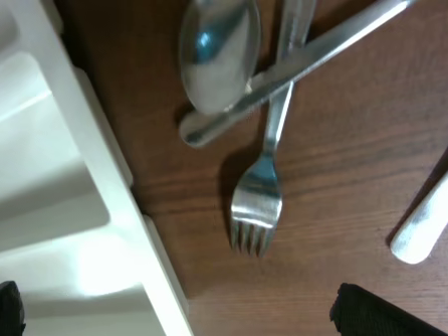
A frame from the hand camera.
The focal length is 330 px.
**Give the horizontal offset in the image from the fingertips to the metal fork @ [255, 207]. (Unit: millimetres)**
44 to the right

**What is the forward (approach-axis) distance from the jaw tips to the metal fork @ [255, 207]? (Unit: millimetres) Digits only.**
92

**Describe the move, relative to the hand, that would put the fingertips at the spoon @ [219, 41]. (Unit: millimetres)**
18 to the right, 67 up and 87 forward

